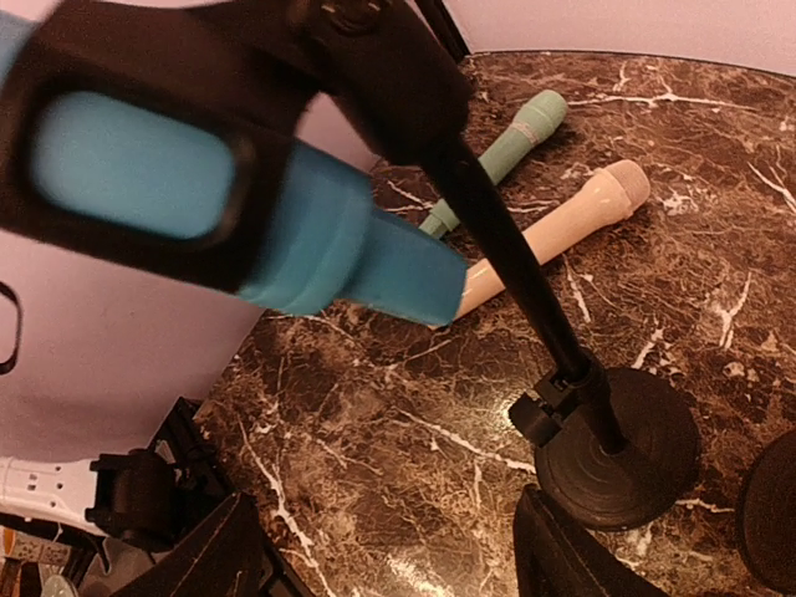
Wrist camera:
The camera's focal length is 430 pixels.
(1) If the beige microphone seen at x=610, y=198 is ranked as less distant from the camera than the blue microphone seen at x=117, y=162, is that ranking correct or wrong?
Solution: Wrong.
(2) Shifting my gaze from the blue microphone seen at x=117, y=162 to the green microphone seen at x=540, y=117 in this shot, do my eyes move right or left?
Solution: Right.
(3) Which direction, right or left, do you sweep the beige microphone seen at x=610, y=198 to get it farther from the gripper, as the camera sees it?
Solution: Right.
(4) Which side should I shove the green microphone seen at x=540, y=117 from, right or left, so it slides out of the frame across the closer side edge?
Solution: Left.
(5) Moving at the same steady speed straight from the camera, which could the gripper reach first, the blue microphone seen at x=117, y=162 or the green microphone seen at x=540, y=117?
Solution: The blue microphone.
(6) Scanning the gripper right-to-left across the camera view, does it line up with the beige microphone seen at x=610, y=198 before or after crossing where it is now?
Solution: Before.
